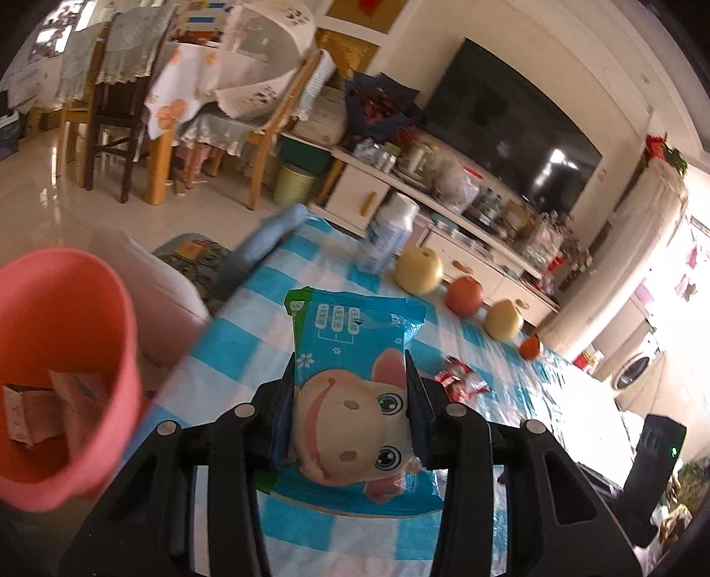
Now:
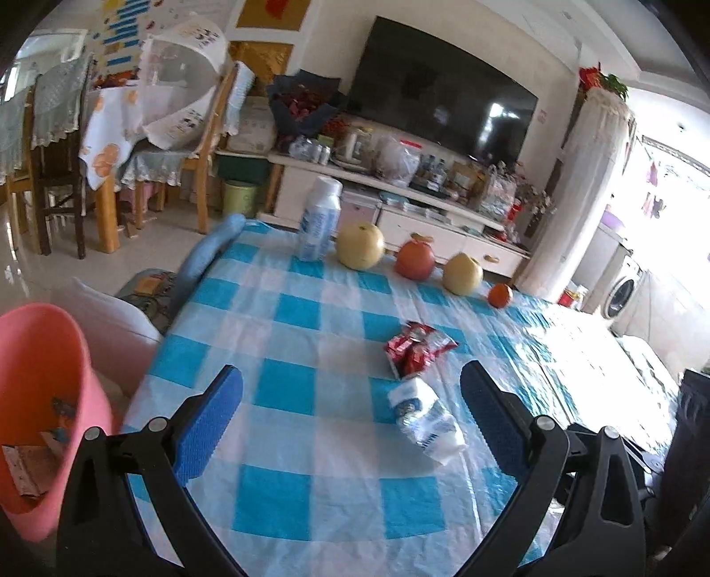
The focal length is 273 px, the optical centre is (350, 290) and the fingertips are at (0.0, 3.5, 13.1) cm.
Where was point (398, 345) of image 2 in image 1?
[442, 380]
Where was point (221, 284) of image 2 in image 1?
[279, 276]
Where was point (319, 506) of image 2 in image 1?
[341, 520]
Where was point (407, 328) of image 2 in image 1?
[447, 363]
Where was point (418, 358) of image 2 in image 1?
[455, 396]
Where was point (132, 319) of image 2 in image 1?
[179, 290]
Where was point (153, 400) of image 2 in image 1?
[194, 385]
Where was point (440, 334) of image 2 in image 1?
[477, 377]
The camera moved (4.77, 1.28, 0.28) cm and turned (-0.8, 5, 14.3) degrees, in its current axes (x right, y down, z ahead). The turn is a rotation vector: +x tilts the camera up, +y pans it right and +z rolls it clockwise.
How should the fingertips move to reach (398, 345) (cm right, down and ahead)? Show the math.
In image 1: (442, 380)
Lens distortion: too large to triangulate
Depth ≈ 29.3 cm
Right of the camera = (x - centre x) * depth / focal length = (398 - 350) * 29.3 / 273 = 5.2 cm
Down from the camera = (y - centre y) * depth / focal length = (345 - 290) * 29.3 / 273 = 5.9 cm
Offset = (right, down, depth) - fingertips = (5.2, 5.9, 29.3) - (0.0, 3.5, 13.1) = (5.2, 2.4, 16.2) cm
Between the fingers? no
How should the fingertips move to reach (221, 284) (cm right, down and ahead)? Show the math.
In image 1: (279, 276)
Lens distortion: too large to triangulate
Depth ≈ 33.3 cm
Right of the camera ≈ -17.1 cm
Down from the camera ≈ -0.8 cm
Offset = (right, down, depth) - fingertips = (-17.1, -0.8, 33.3) - (0.0, 3.5, 13.1) = (-17.1, -4.3, 20.2) cm
Between the fingers? no
